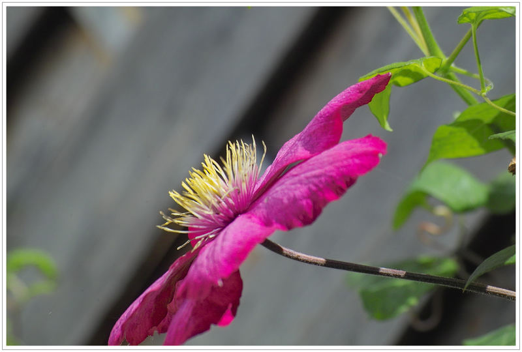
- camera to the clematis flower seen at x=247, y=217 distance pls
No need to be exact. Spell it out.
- two hundred thirty-seven millimetres
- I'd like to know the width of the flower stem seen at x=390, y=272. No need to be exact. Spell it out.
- two millimetres
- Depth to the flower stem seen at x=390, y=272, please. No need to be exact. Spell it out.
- two hundred twenty millimetres
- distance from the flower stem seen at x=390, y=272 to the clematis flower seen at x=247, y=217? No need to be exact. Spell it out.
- forty-seven millimetres
